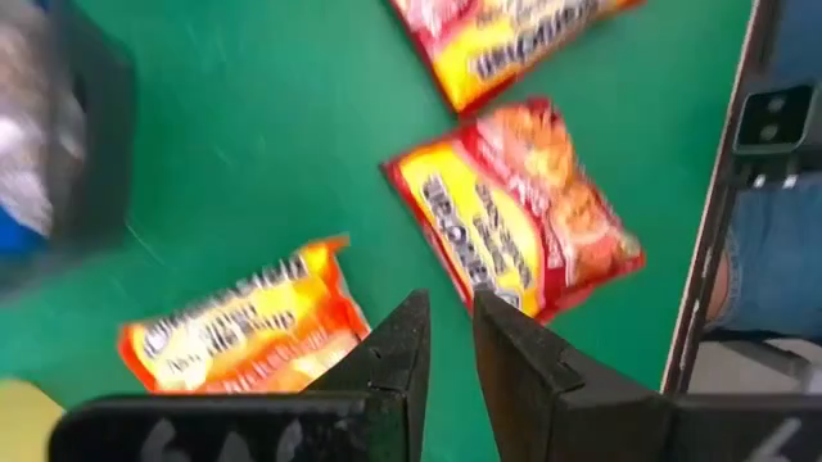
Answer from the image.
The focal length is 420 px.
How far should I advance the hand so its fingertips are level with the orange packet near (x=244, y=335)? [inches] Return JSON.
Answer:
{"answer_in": 3.1}
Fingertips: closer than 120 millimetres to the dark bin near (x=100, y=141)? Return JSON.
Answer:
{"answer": false}
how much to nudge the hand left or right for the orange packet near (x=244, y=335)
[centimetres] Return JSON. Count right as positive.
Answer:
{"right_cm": -9.5}
